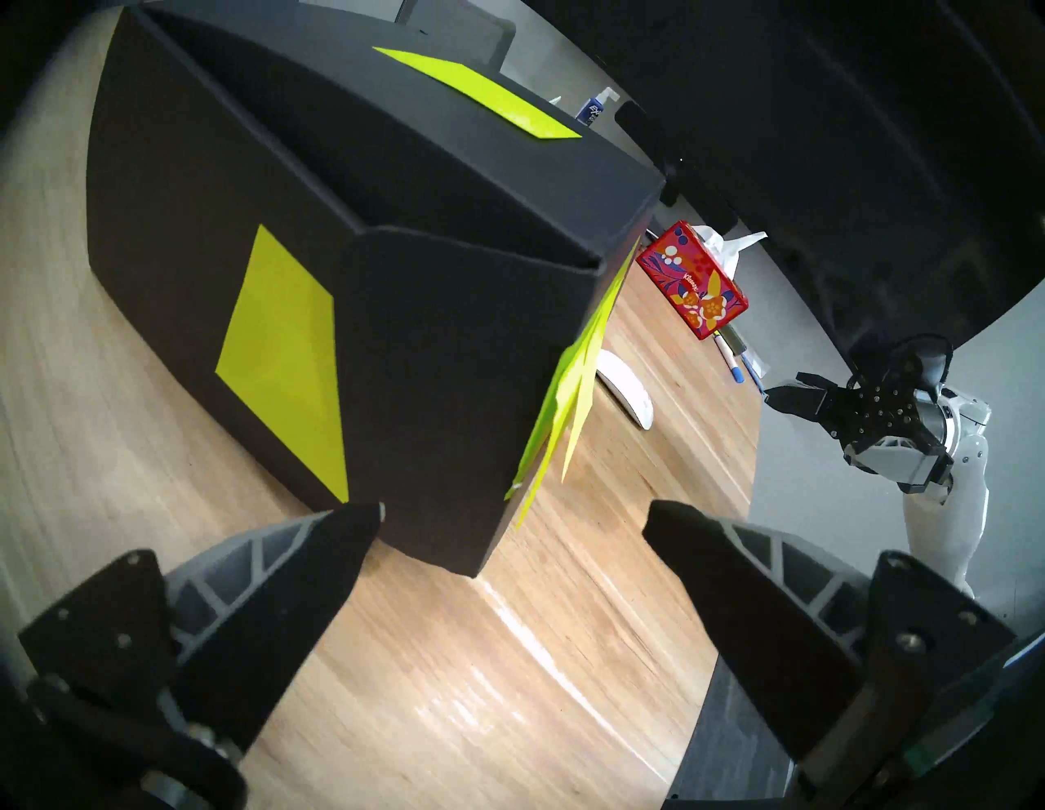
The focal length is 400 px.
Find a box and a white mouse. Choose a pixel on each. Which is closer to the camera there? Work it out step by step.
Box: pixel (691, 279), depth ~ 79.4 cm
White mouse: pixel (614, 372), depth ~ 46.6 cm
Compare the depths: 46.6 < 79.4
Closer: white mouse
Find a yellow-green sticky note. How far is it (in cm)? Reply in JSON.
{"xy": [277, 364], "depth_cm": 13.1}
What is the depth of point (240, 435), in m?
0.181
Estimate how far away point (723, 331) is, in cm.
98.5
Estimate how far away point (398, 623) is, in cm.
19.6
